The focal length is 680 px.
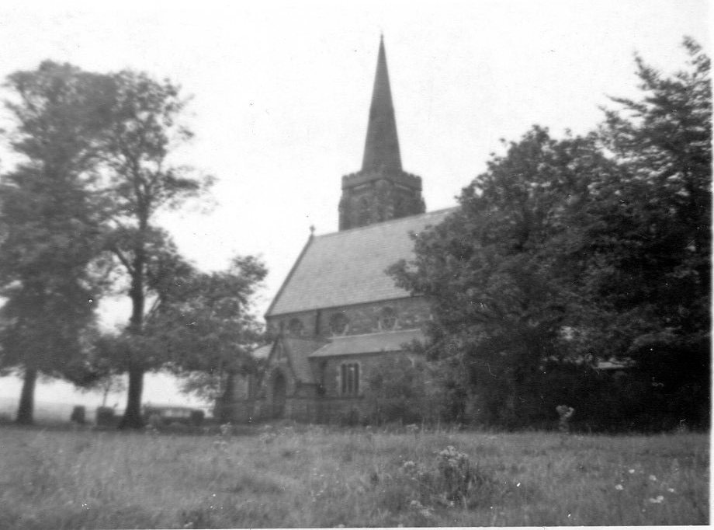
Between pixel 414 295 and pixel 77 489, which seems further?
pixel 414 295

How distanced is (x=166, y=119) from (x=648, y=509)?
14583mm

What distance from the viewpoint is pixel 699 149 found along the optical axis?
44.1ft

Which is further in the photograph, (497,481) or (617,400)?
(617,400)

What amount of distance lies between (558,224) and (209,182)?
11910mm

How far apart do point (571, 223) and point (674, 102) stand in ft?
13.4

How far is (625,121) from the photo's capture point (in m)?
16.2

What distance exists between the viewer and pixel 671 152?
1416 centimetres

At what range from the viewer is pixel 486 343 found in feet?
77.4

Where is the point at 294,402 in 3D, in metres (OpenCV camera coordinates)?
(-3.47, 7.64, 37.84)

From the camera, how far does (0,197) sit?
15.1 meters

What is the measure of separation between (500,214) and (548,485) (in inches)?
651

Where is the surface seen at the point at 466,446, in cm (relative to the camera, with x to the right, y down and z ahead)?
(208, 343, 1289)

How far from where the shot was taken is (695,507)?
8.02 m

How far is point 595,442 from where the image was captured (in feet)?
46.3

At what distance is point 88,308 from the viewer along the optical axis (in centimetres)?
1716

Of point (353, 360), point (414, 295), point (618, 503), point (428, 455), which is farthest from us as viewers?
point (353, 360)

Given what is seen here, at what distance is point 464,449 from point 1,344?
1079 cm

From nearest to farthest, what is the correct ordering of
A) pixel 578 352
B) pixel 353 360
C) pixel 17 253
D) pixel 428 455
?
pixel 428 455 → pixel 17 253 → pixel 578 352 → pixel 353 360

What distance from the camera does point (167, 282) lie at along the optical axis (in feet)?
61.8

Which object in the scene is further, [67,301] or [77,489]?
[67,301]

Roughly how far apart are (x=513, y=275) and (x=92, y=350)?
43.9ft

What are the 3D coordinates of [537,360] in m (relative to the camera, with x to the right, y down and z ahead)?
(6.26, 3.32, 23.64)
